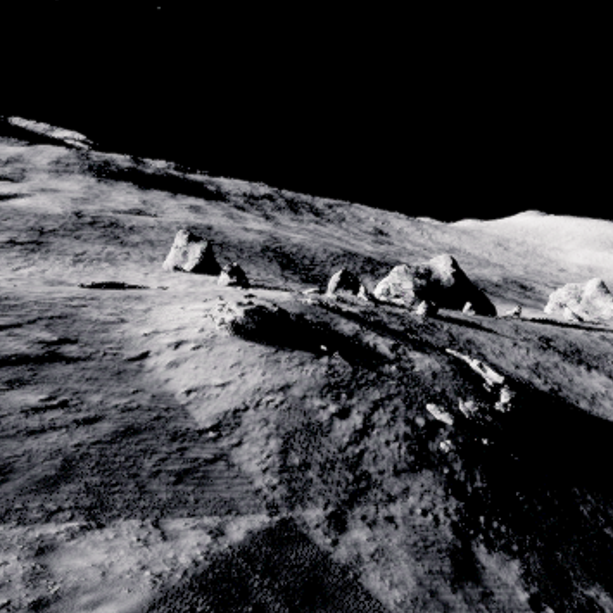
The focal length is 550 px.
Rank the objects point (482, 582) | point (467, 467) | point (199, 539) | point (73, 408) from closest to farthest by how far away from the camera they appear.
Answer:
point (199, 539) < point (482, 582) < point (73, 408) < point (467, 467)

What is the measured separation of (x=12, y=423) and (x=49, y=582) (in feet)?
19.0

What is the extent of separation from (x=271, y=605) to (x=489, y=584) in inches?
231

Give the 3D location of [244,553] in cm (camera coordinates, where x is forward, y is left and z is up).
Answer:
(980, 103, -397)

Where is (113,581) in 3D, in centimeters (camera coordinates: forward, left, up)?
(761, 247, -342)

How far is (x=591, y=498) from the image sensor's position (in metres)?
18.9

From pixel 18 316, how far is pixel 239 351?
7986mm

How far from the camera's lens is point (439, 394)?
74.0ft

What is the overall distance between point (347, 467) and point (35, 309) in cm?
1369

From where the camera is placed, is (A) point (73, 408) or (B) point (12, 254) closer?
(A) point (73, 408)

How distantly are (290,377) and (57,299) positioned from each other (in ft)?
39.1

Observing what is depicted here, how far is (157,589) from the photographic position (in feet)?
25.0

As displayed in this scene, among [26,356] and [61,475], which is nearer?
[61,475]

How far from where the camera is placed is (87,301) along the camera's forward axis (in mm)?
25535

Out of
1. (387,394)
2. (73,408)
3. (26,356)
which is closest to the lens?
(73,408)

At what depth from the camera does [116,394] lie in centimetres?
1536

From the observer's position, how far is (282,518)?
12.2 metres

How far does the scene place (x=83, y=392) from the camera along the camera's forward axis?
14863 mm

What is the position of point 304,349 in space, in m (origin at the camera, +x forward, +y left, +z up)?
(23.32, 0.09, -1.65)

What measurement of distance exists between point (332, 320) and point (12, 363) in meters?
17.4

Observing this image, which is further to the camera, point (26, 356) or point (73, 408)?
point (26, 356)

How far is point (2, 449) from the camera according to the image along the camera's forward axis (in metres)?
10.9

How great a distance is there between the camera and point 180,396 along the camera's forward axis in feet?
54.6
